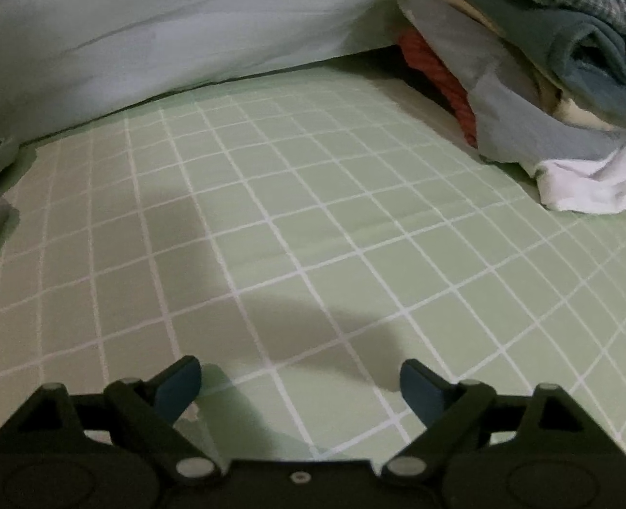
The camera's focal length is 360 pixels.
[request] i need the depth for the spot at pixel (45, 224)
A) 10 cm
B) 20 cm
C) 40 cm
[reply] B) 20 cm
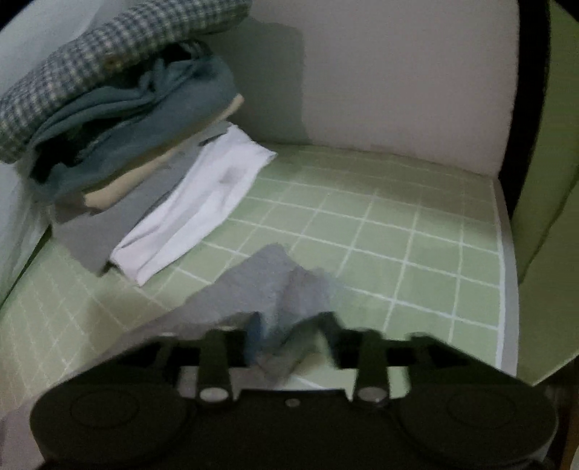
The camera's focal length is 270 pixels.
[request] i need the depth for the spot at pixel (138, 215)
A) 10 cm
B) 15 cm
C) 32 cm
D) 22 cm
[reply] D) 22 cm
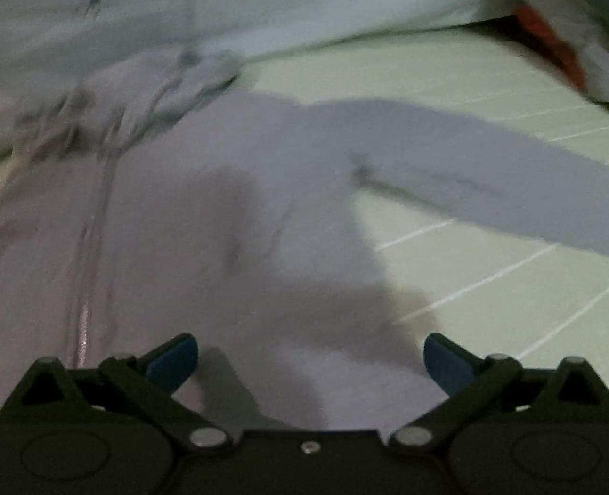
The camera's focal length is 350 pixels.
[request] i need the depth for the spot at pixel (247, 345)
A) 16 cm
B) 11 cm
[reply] A) 16 cm
